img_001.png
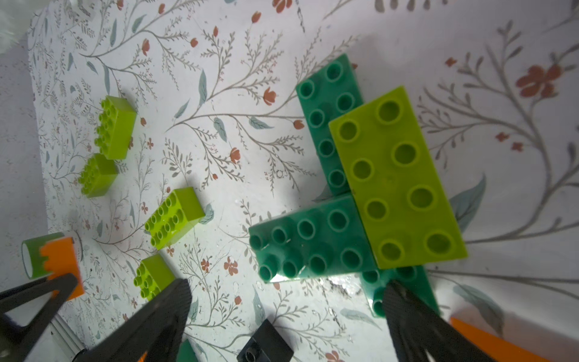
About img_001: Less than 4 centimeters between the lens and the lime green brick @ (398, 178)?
no

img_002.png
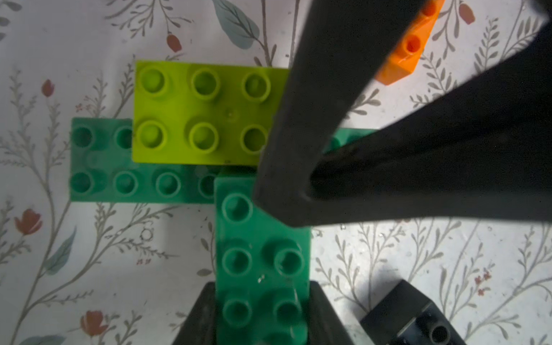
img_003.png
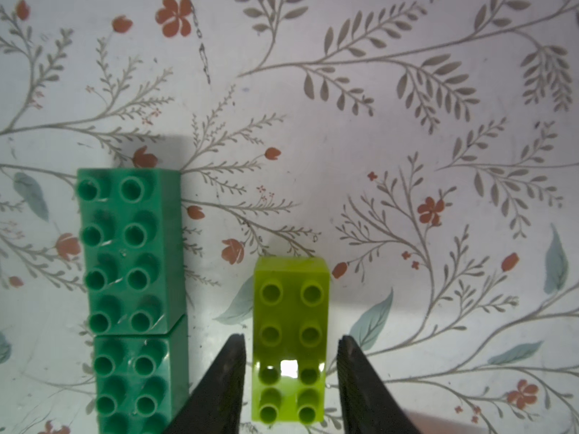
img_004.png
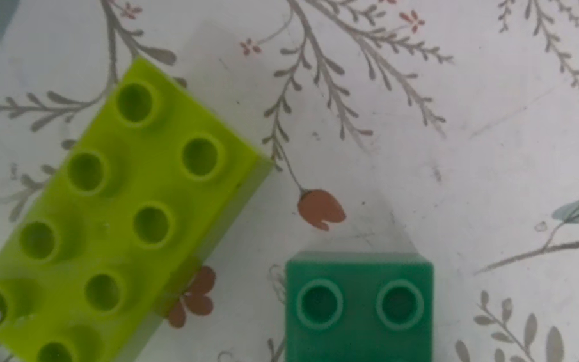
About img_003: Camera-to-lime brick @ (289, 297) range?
9.5 centimeters

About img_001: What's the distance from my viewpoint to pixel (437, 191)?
7.4 centimeters

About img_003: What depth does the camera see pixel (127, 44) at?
10.7 centimeters

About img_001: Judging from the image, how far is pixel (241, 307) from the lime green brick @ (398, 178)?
17.3 centimeters

